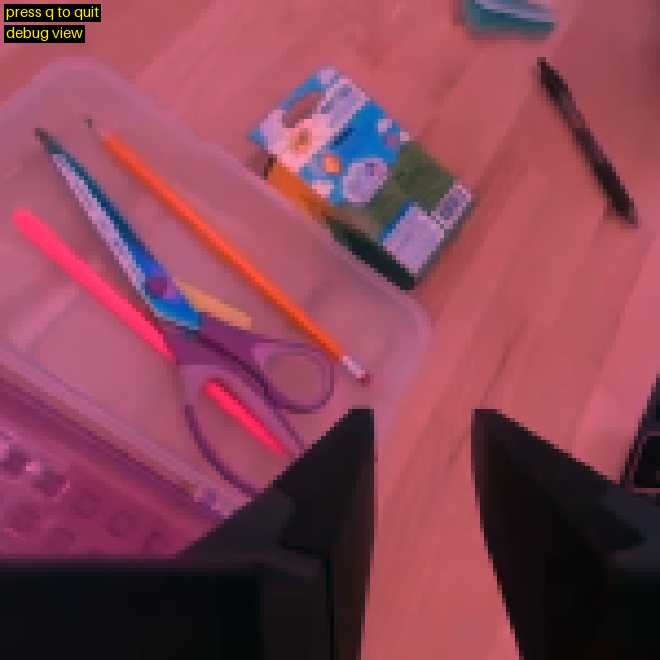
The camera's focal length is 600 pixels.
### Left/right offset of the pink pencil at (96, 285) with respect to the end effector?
136 millimetres left

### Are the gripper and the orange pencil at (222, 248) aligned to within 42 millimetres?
no

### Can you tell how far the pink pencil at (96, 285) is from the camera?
268 millimetres

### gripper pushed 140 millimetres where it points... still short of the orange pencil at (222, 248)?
yes

